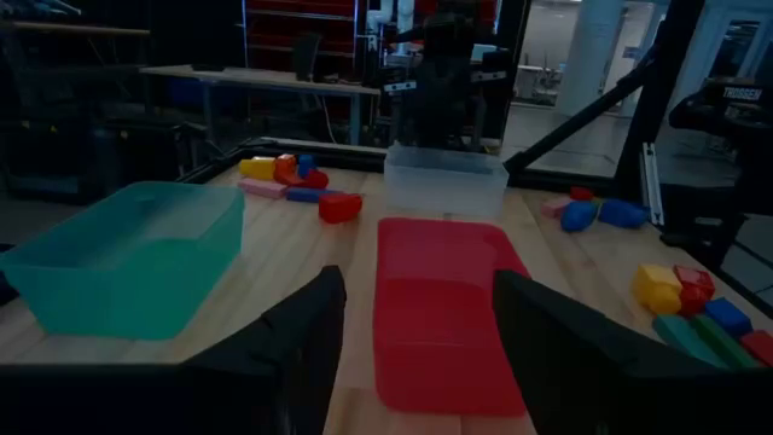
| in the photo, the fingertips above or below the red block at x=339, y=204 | Below |
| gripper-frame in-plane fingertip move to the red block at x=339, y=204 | Left by 7.8 centimetres / down by 10.4 centimetres |
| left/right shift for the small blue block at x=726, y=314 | Right by 29.4 centimetres |
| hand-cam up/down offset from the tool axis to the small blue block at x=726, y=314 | Down by 14.4 centimetres |
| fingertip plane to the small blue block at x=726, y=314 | 20.5 centimetres |
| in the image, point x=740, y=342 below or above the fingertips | Below |
